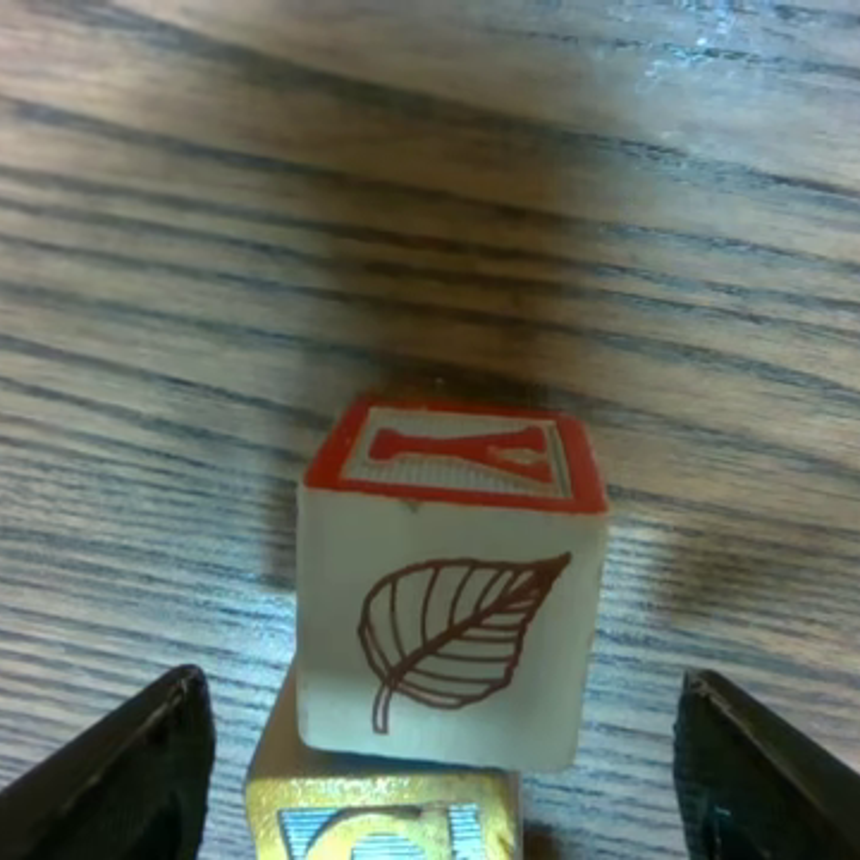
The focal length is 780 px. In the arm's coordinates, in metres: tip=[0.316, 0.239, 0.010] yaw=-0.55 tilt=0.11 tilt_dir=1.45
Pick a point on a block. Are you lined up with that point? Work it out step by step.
Block: at (450, 493)
Where the gripper would land: (438, 710)
Offset right in the picture ≈ 0.002 m
Offset up in the picture ≈ 0.034 m
Picture right, in the arm's axes = (cos(yaw), sin(yaw)) = (cos(-0.55), sin(-0.55)) = (0.853, -0.523)
Picture up, in the arm's axes = (-sin(yaw), cos(yaw)) = (0.523, 0.853)
Move = offset right * picture right + offset up * picture up = 0.002 * (0.853, -0.523) + 0.034 * (0.523, 0.853) = (0.019, 0.028) m
New position = tip + move = (0.316, 0.239) + (0.019, 0.028) = (0.335, 0.267) m
Distance to move = sqrt(0.019^2 + 0.028^2) = 0.034 m
Lined up (within 0.02 m)? 0.034 >= 0.02, so no
